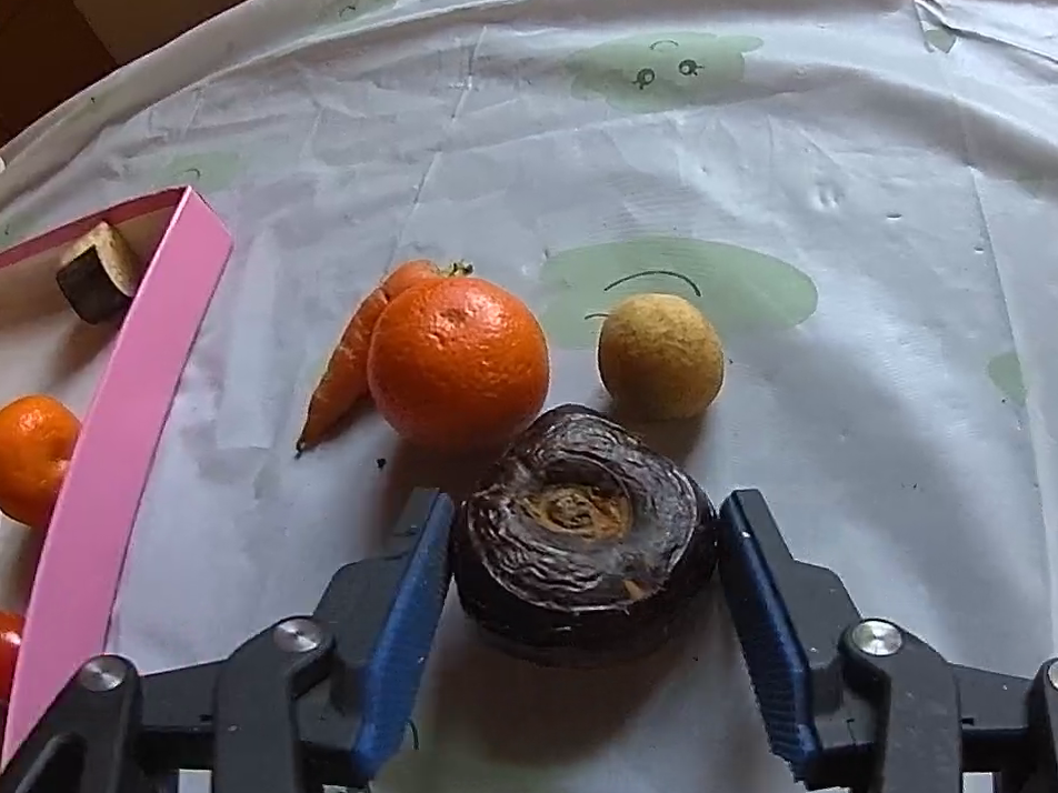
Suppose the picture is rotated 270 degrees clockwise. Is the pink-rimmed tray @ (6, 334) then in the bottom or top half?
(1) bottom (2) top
1
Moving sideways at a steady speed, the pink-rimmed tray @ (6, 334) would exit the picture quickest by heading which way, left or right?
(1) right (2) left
2
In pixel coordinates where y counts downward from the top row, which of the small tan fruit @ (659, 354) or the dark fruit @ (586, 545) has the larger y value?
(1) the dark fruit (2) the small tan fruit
1
